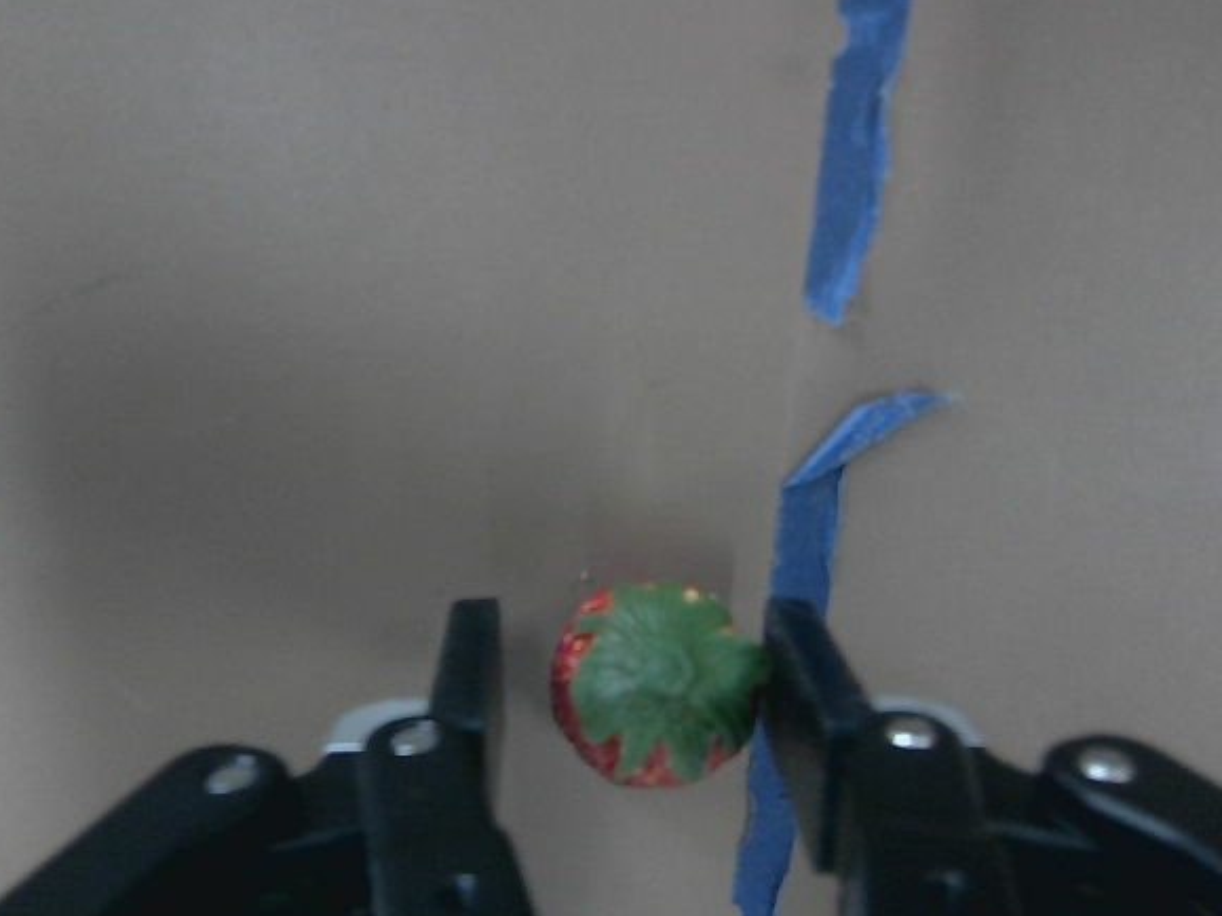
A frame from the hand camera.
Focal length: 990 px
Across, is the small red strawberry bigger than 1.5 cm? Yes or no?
yes
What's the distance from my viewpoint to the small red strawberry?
14 cm
